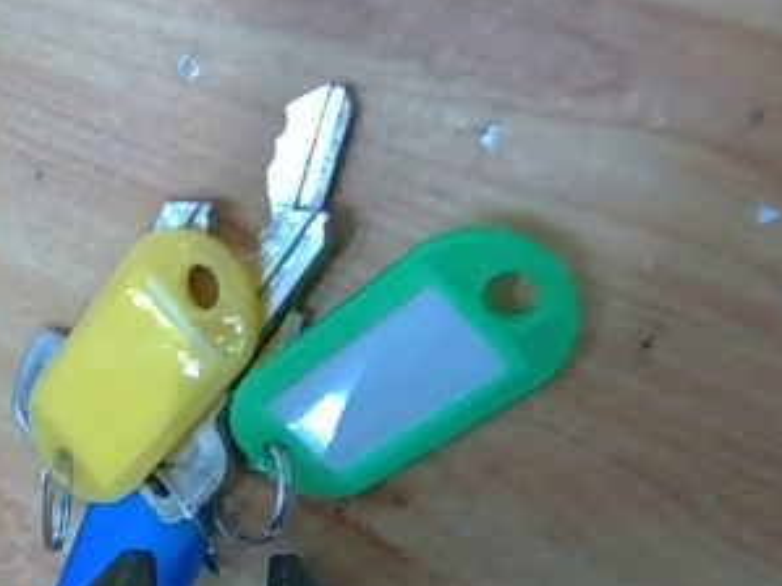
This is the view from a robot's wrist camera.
Prompt: In this image, is the green key tag narrower than 1 cm?
1: Yes
2: No
Response: 2: No

Prompt: Could you tell me how far apart the yellow-tagged key seen at <160, 346> and the green key tag seen at <466, 323> really are?
1: 7 cm
2: 4 cm
3: 12 cm
4: 22 cm
Response: 2: 4 cm

Prompt: Order the yellow-tagged key and the green key tag by distance to the camera: which is closest?
1: the yellow-tagged key
2: the green key tag
Response: 2: the green key tag

